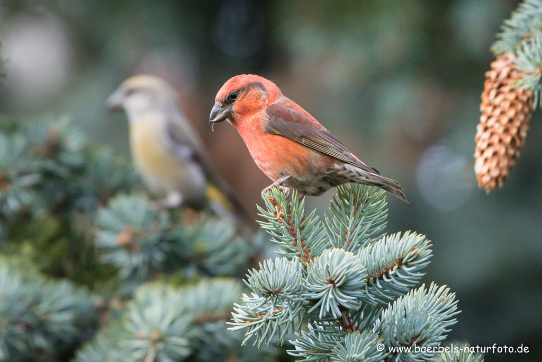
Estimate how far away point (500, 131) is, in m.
4.51
